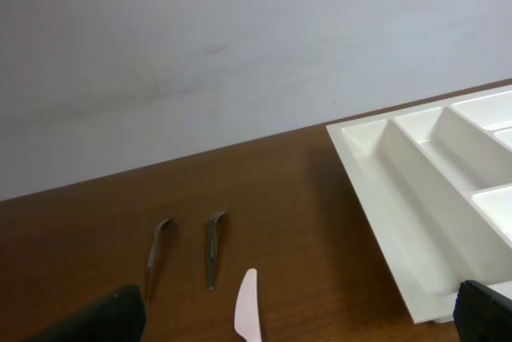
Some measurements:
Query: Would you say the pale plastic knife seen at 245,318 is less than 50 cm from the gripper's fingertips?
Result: yes
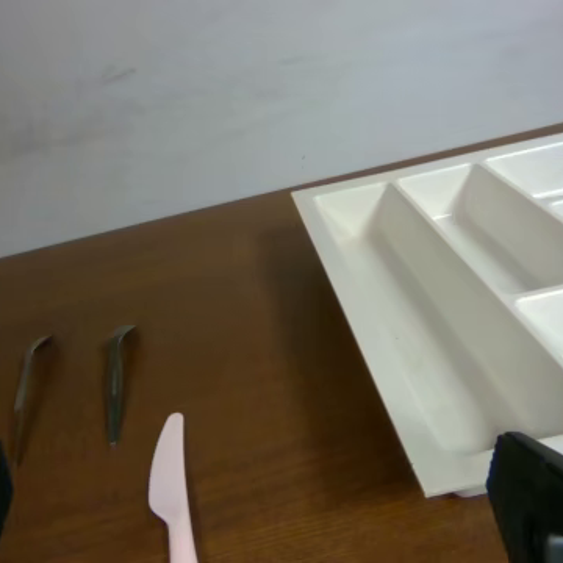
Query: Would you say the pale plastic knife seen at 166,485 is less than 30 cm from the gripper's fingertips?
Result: yes
